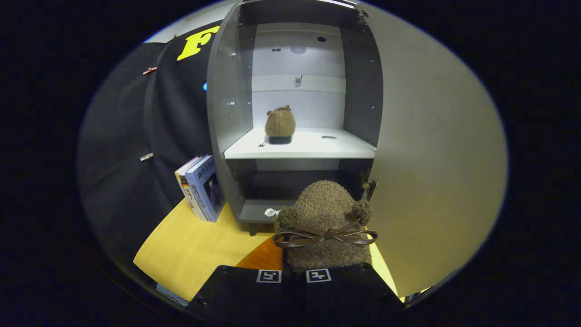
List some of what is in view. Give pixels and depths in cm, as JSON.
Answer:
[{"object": "matching brown shoe", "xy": [279, 125], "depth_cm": 31.2}, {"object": "yellow wooden table", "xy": [190, 250], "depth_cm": 33.1}, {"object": "fuzzy brown shoe", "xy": [324, 227], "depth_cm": 11.2}, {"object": "grey shoe cabinet", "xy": [227, 114], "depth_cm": 28.9}]

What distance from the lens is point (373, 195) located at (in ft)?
1.044

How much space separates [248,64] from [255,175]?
460mm

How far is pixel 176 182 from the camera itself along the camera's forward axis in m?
0.643

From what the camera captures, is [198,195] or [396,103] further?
[198,195]

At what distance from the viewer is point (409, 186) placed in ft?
0.674

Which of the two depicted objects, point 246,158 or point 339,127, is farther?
point 339,127

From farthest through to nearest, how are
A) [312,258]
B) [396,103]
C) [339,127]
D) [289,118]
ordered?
[339,127]
[289,118]
[396,103]
[312,258]

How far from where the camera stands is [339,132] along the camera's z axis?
46.6 centimetres

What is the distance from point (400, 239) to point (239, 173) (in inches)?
16.82

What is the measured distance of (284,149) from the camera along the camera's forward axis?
301 mm

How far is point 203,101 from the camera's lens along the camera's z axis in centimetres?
52.3

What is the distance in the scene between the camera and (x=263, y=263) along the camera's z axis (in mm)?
82

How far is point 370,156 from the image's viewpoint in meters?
0.306

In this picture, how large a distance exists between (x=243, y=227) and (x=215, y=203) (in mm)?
148

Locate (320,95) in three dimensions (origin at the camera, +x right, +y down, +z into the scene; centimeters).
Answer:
(9.2, -30.3, 46.3)

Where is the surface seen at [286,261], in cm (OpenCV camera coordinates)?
(-0.6, 7.4, 8.5)

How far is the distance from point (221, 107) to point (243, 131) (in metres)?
0.147
